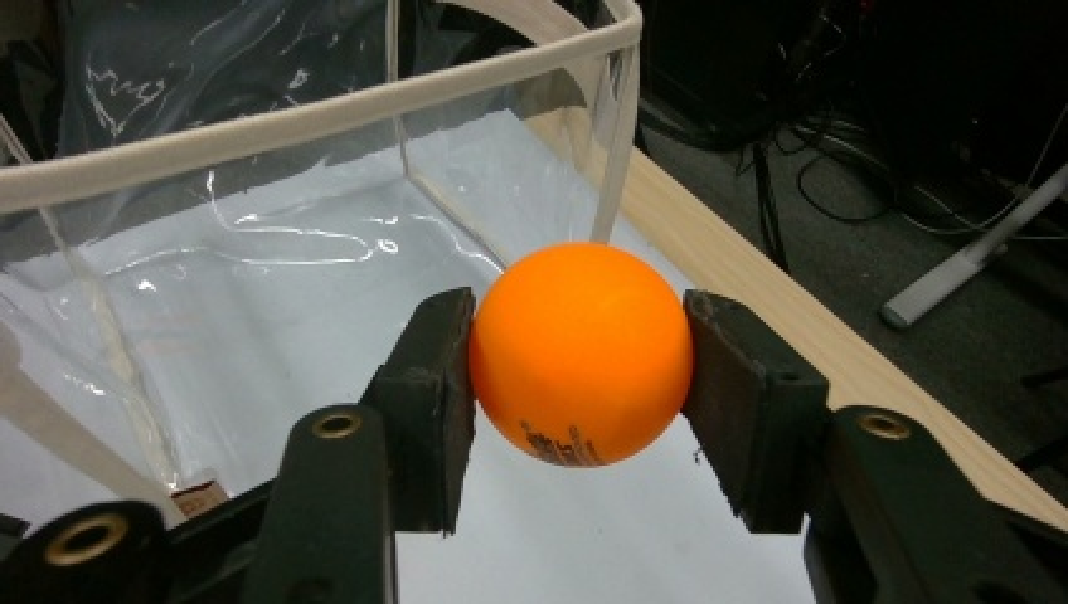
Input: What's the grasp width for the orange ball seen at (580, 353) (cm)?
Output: Approximately 3.3 centimetres.
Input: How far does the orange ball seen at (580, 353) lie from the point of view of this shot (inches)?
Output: Approximately 2.8 inches.
